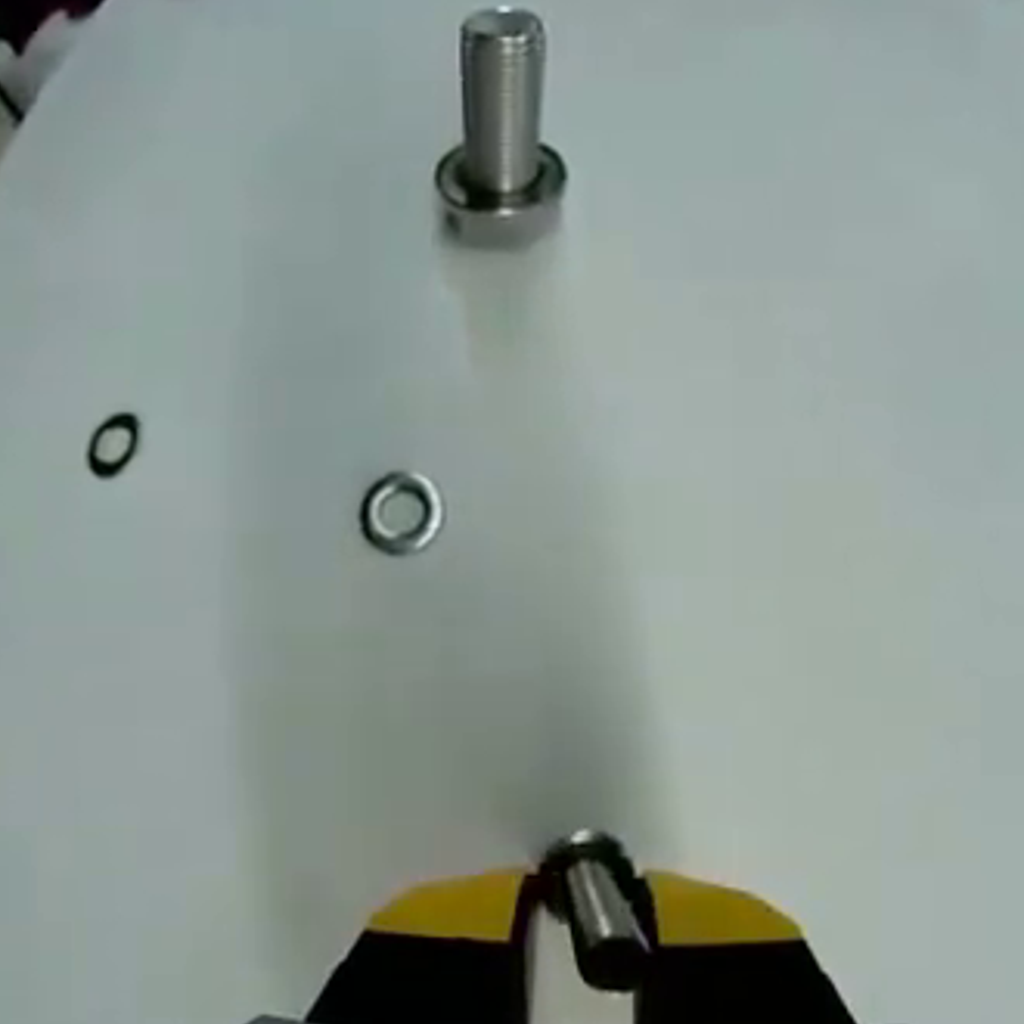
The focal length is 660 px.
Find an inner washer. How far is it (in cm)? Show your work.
Position in the image: (404, 507)
Edge pixels: (361, 513), (442, 513)
Size in pixels = 442 - 361 = 81 px
Physical size ~ 1.9 cm
Distance from the camera = focal length * physical size / size in pixels = 660 * 1.9 / 81 = 15.5 cm
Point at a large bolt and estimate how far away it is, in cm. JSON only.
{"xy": [504, 116], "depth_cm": 12.5}
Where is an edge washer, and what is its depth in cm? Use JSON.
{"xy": [110, 448], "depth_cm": 14.6}
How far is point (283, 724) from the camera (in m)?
0.134
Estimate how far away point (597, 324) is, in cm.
16.1
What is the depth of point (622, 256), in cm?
16.7
